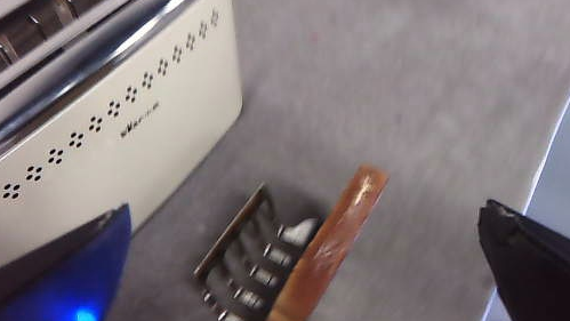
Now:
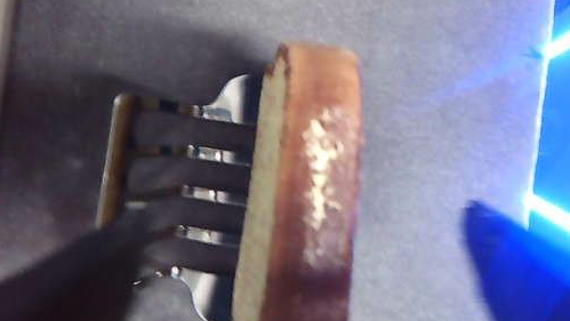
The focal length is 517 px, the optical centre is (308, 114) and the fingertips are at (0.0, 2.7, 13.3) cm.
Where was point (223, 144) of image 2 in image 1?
[287, 250]
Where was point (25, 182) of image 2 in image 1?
[169, 225]
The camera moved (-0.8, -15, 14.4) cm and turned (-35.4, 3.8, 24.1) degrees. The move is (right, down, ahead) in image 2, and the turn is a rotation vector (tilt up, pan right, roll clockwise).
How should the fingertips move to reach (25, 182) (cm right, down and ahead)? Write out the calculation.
Same point in image 1: (169, 225)
Lens distortion: small
Without the rotation = (169, 225) rotated by (35.4, -3.8, -24.1) degrees = (118, -39)
Shift in y = -39 - 182 = -221 px
Pixels from centre = -39 - 114 = -153 px
Depth = (focal length * move down - pixels from centre * move ahead) / shift = (517 * (-15) - (-153) * 14.4) / (-221) = (-7755 - (-2203.2)) / (-221) = -5551.8 / (-221) = 25.1 cm
Right of the camera ~ -13.5 cm
Down from the camera ~ 3.3 cm
Offset = (right, down, depth) - fingertips = (-13.5, 3.3, 25.1) - (0.0, 2.7, 13.3) = (-13.5, 0.6, 11.8) cm
Between the fingers? no
